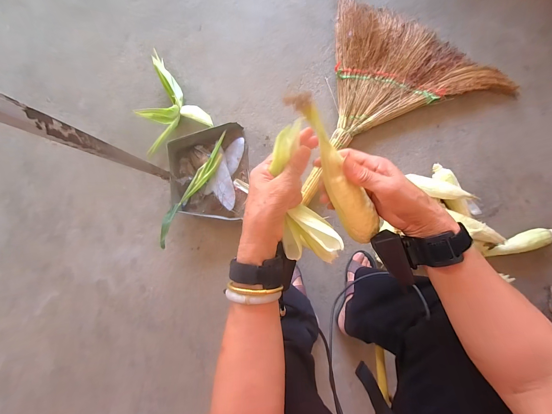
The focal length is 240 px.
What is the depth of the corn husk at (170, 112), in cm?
79.5
